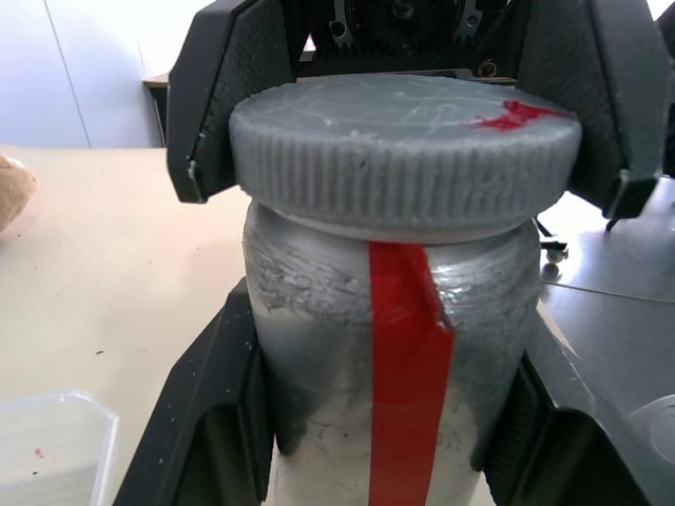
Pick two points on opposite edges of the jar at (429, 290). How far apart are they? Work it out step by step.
Real span: about 4.3 cm
Edge pixels: (249, 290), (538, 290)
Apparent span = 538 - 249 = 289 px
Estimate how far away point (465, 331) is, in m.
0.055
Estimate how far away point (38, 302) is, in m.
0.337
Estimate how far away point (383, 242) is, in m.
0.054
